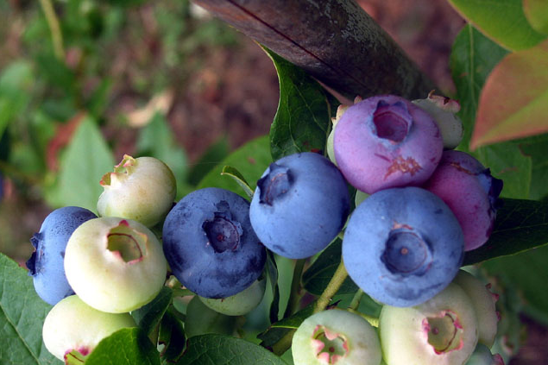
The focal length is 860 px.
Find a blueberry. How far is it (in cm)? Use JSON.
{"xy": [403, 246], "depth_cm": 11.0}
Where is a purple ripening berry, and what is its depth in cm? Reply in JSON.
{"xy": [387, 144], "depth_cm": 11.4}
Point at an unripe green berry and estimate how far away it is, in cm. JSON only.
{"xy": [429, 336], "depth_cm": 11.7}
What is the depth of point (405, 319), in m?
0.12
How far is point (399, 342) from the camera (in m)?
0.12
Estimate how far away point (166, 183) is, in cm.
13.5
